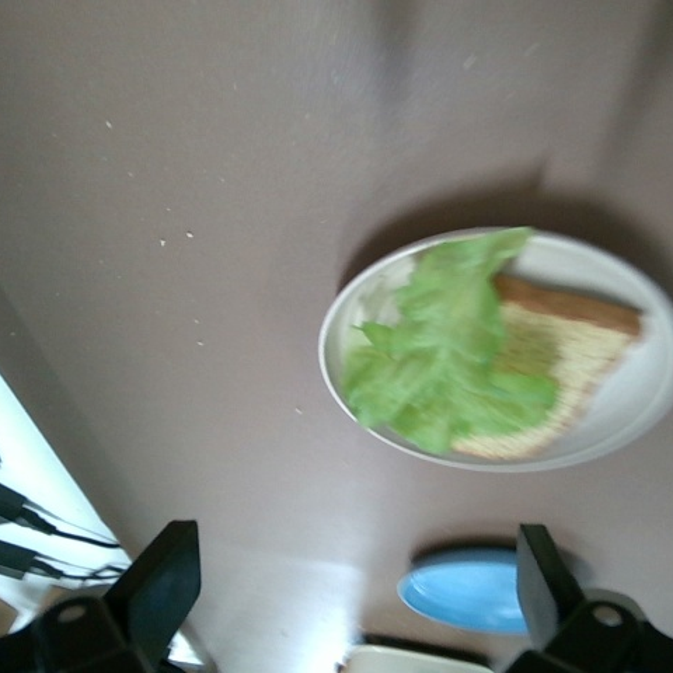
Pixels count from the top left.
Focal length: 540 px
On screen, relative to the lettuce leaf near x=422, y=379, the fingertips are lower.
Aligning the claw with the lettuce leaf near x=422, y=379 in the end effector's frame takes 2.4 centimetres to the right and 2.3 centimetres up.
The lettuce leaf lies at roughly 29.3 centimetres from the camera.
